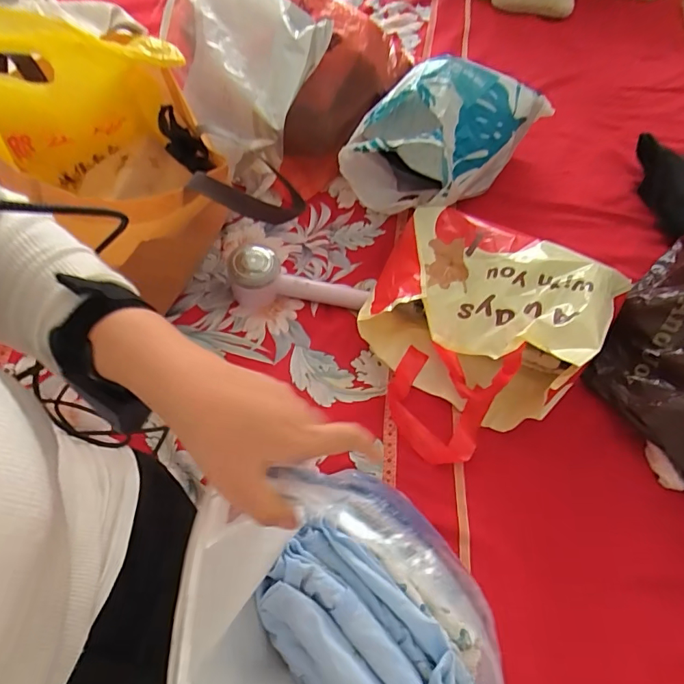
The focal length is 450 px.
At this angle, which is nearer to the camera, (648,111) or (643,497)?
(643,497)

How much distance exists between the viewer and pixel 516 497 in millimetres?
575

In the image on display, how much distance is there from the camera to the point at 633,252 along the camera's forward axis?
0.755 m

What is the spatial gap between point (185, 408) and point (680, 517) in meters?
0.608

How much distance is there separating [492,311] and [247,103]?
0.500 m

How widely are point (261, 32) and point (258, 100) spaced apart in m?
0.118

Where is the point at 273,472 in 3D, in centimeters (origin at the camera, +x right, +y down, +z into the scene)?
(-4.8, 9.0, 31.2)

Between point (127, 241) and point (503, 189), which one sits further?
point (503, 189)

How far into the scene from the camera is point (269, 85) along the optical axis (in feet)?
2.326

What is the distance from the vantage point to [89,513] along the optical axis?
1.234ft

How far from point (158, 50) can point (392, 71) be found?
0.435 m

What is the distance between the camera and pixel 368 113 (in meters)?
0.749

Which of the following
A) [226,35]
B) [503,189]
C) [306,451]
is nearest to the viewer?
[306,451]

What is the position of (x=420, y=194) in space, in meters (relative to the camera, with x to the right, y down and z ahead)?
(0.138, -0.259, 0.794)

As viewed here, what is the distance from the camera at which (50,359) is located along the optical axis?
31.3 cm

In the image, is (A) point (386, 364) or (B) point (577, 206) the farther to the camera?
(B) point (577, 206)

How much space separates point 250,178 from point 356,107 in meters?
0.229

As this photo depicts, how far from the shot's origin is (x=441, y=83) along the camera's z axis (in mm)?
714

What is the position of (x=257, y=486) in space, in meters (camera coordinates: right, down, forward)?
(-0.054, 0.093, 0.290)

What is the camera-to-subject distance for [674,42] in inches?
40.62

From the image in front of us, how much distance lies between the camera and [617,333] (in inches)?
25.70

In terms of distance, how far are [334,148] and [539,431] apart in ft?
1.834

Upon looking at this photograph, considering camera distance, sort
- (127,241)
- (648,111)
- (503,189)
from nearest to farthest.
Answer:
(127,241) < (503,189) < (648,111)
